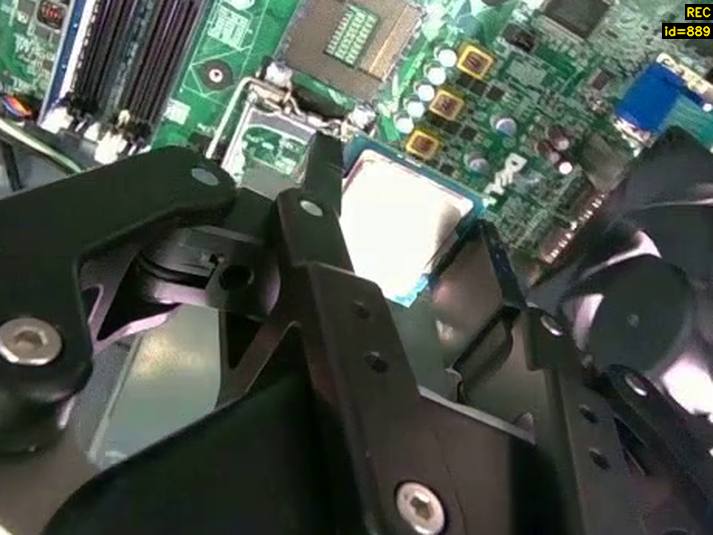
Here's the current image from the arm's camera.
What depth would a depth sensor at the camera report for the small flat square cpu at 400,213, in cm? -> 14.7
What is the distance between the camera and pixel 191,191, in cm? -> 10.1
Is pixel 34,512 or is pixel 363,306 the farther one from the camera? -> pixel 363,306
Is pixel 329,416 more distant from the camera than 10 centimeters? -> No.
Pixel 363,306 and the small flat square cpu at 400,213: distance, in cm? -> 6.1
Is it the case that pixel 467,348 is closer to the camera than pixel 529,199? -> Yes.
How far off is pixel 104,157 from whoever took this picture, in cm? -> 22.5
